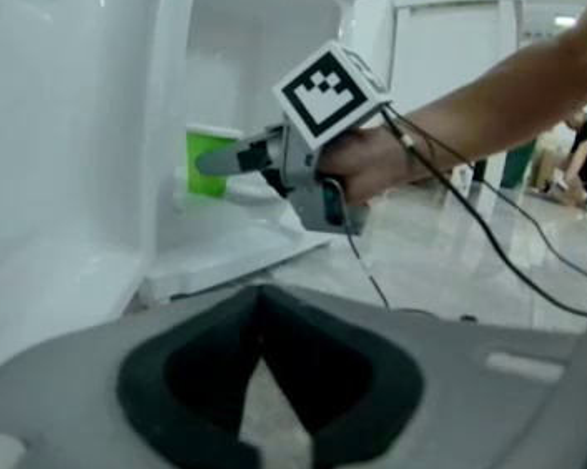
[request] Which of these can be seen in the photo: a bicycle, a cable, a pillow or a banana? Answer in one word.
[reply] Cable
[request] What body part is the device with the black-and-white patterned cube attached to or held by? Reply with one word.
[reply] Hand
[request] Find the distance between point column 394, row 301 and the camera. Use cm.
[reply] 30.2 cm
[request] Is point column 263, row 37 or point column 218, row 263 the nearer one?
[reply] Point column 218, row 263
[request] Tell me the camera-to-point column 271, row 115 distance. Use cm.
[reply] 39.5 cm
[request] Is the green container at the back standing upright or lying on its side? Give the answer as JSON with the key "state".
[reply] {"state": "upright"}
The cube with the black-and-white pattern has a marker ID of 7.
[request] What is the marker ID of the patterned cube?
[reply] Its marker ID is 7.
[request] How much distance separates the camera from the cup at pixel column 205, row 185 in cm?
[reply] 26.8 cm
